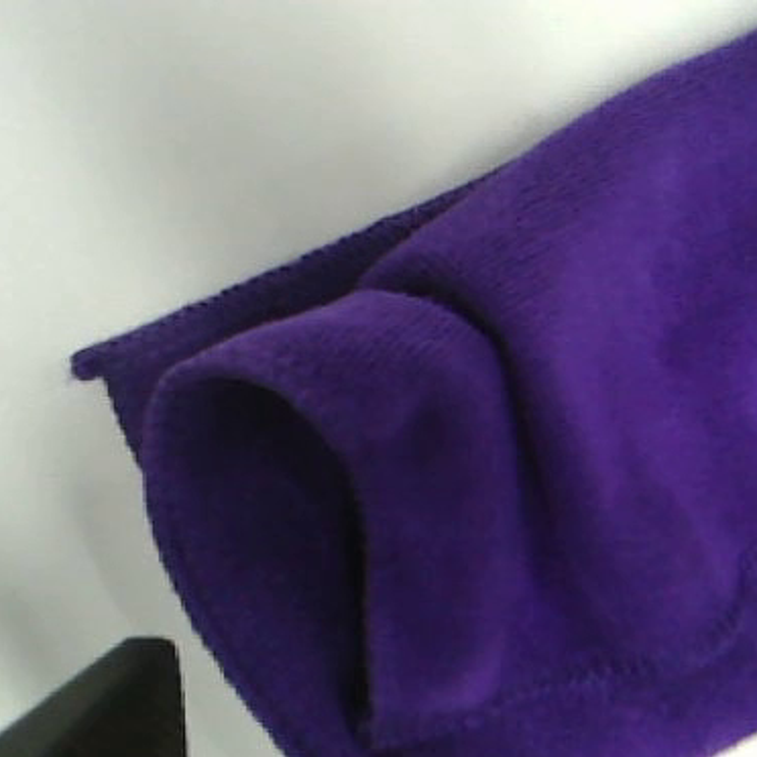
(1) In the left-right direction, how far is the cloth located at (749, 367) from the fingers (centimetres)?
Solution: Right: 5.2 cm.
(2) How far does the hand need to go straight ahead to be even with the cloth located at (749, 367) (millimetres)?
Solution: 79 mm.
